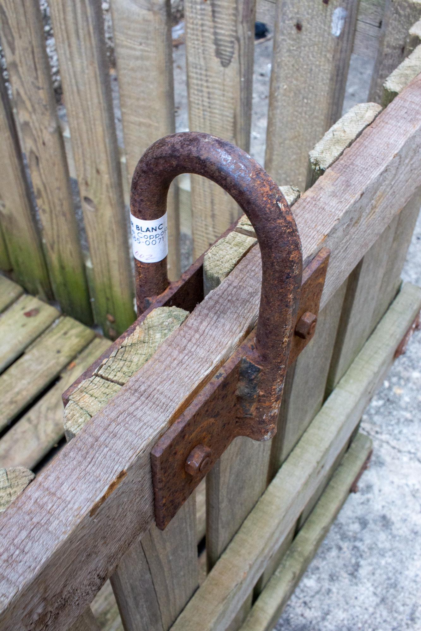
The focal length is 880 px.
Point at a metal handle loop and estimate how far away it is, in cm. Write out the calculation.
Pixel: (251, 203)
Edges: (164, 137), (295, 315)
Size in the image = √((295 − 164)² + (315 − 137)²) = 221 px
Real size ≈ 16.1 cm
Distance from the camera = focal length × real size ÷ size in the image = 880 × 16.1 ÷ 221 = 64.1 cm
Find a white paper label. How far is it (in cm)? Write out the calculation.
Pixel: (149, 239)
Edges: (147, 221), (152, 262)
Size in the image = √((152 − 147)² + (262 − 221)²) = 41 px
Real size ≈ 3.5 cm
Distance from the camera = focal length × real size ÷ size in the image = 880 × 3.5 ÷ 41 = 75.1 cm
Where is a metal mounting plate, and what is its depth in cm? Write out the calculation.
Pixel: (219, 412)
Edges: (155, 516), (329, 251)
Size in the image = √((329 − 155)² + (516 − 251)²) = 317 px
Real size ≈ 25.6 cm
Distance from the camera = focal length × real size ÷ size in the image = 880 × 25.6 ÷ 317 = 71.1 cm
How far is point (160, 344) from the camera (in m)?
0.708
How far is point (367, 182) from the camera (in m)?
0.831
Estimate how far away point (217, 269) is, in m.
0.760
